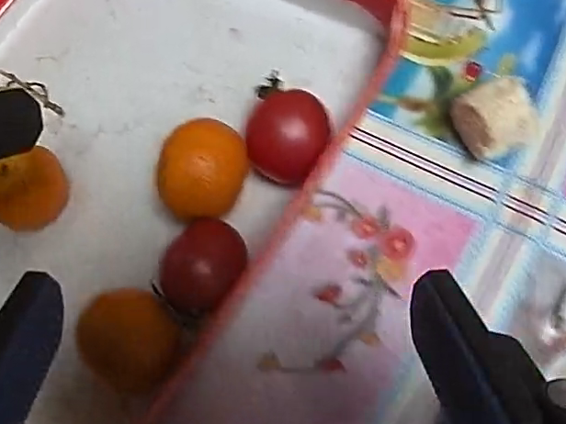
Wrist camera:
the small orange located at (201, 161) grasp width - 28 mm.
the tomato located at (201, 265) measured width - 31 mm.
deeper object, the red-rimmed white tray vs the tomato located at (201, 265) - The red-rimmed white tray.
